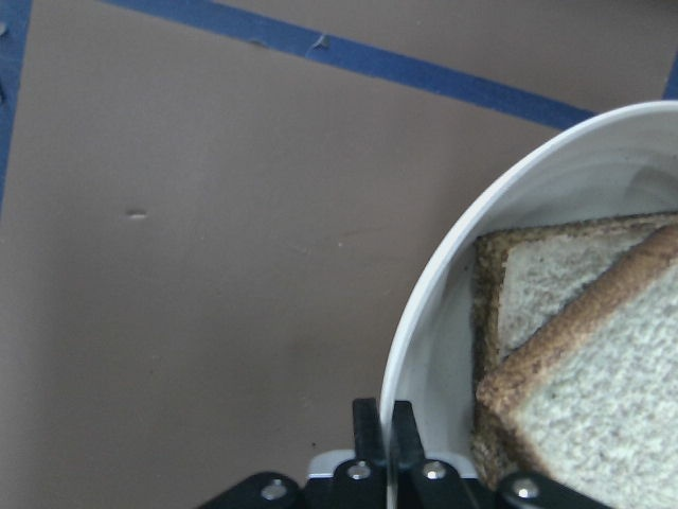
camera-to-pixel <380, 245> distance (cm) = 19.3
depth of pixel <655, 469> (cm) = 17.2
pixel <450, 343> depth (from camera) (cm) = 17.2
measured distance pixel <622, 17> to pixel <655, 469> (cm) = 16.7
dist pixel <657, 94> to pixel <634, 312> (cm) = 9.4
